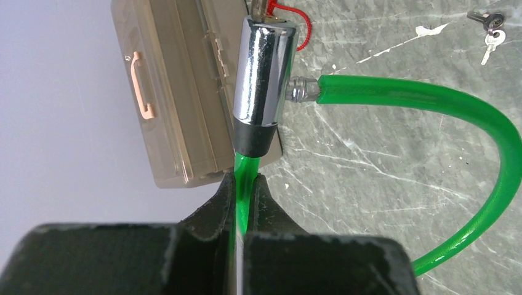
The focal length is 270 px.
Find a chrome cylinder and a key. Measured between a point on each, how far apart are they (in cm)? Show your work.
Chrome cylinder: at (269, 37), depth ≈ 10.1 cm
Key: at (493, 41), depth ≈ 26.1 cm
Offset across the image ≈ 23.7 cm
Depth offset = 26.1 − 10.1 = 16.0 cm
Distance = √(offset across the image² + depth offset²) = √(23.7² + 16.0²) = 28.6 cm
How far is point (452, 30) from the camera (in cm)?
28.4
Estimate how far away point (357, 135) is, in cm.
40.3
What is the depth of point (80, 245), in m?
0.03
